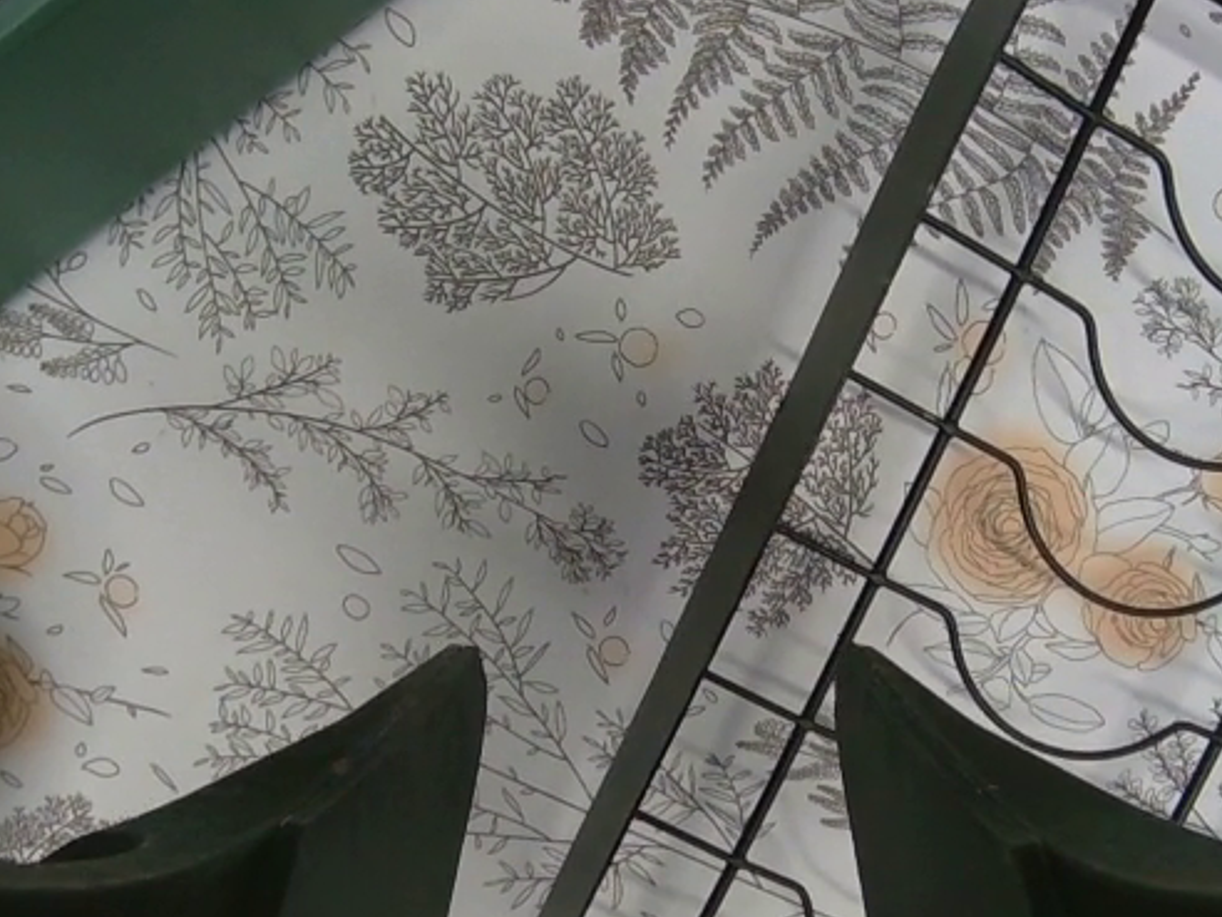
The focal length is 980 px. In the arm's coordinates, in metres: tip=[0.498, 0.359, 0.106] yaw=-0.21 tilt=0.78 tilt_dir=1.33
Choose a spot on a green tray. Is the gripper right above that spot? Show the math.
Green tray: at (100, 73)
Spot straight below the gripper: (650, 591)
Offset right in the image ≈ -0.090 m
Offset up in the image ≈ 0.093 m
Image right, in the arm's axes = (cos(yaw), sin(yaw)) = (cos(-0.21), sin(-0.21)) = (0.978, -0.208)
Image up, in the arm's axes = (-sin(yaw), cos(yaw)) = (0.208, 0.978)
Move = offset right × image right + offset up × image up = -0.090 × (0.978, -0.208) + 0.093 × (0.208, 0.978) = (-0.069, 0.110) m
New position = tip + move = (0.498, 0.359) + (-0.069, 0.110) = (0.429, 0.469) m
Length of the move = √((-0.069)² + 0.110²) = 0.130 m
Lined up (within 0.02 m)? 0.130 ≥ 0.02, so no
